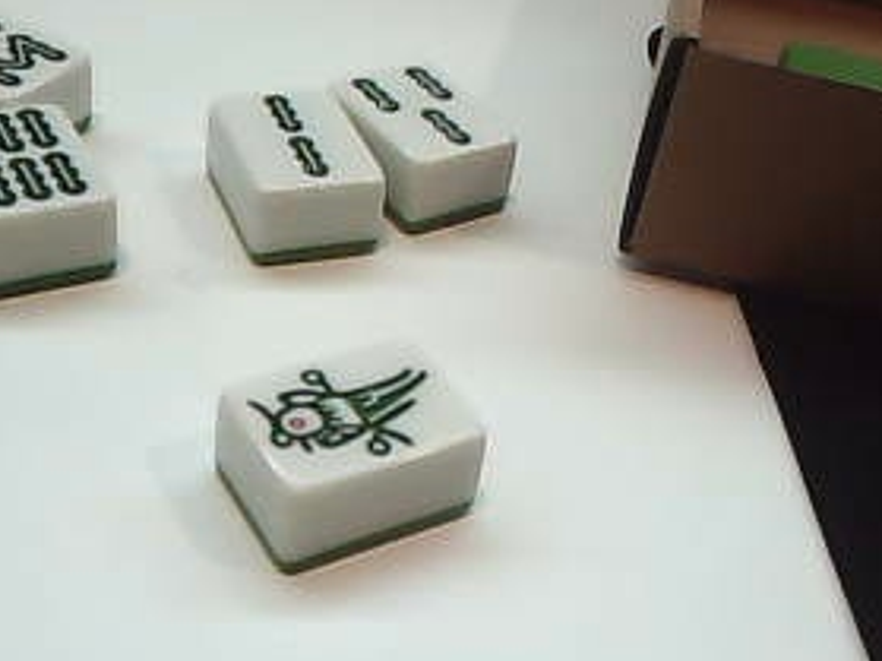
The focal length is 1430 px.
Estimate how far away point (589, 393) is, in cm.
32.1
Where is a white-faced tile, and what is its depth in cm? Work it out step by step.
Pixel: (346, 453)
Edge pixels: (232, 490), (465, 409)
Size in pixels = √((465 − 232)² + (490 − 409)²) = 247 px
Physical size ≈ 4.7 cm
Distance from the camera = focal length × physical size / size in pixels = 1430 × 4.7 / 247 = 27.2 cm
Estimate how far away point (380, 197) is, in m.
0.34
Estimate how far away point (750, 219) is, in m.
0.34
